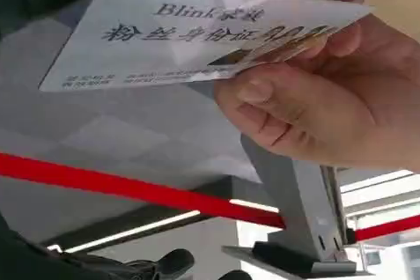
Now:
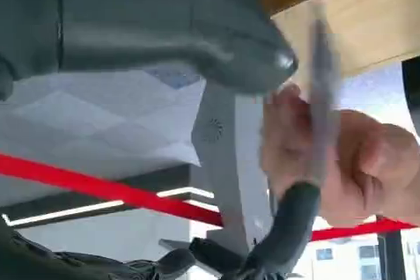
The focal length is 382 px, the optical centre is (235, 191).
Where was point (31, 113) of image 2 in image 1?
[75, 136]
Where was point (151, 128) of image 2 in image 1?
[190, 141]
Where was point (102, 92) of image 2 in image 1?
[142, 108]
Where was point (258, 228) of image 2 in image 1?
[322, 226]
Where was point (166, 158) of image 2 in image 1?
[209, 172]
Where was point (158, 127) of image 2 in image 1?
[198, 139]
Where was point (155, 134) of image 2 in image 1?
[194, 146]
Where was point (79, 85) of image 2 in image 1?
[120, 104]
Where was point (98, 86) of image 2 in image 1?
[138, 103]
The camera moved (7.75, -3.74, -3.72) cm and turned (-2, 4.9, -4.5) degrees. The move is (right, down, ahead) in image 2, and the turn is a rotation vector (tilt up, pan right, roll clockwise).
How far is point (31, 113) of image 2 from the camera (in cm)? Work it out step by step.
Match in image 1: (75, 136)
Lens distortion: small
Corrected for the turn = (75, 136) rotated by (2, -4.9, 4.5) degrees = (40, 105)
Parallax in x = 40 - 31 = 9 px, too small to triangulate
Estimated depth ~ 236.9 cm
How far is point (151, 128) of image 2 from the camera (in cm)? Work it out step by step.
Match in image 1: (190, 141)
Lens distortion: small
Corrected for the turn = (190, 141) rotated by (2, -4.9, 4.5) degrees = (161, 122)
Parallax in x = 161 - 151 = 10 px
Pixels from centre = 161 - 235 = -74 px
Depth = (focal length * move right - pixels from centre * move ahead) / parallax = (382 * 7.75 - (-74) * (-3.72)) / 10 = (2960.5 - 275.28) / 10 = 2685.22 / 10 = 268.5 cm
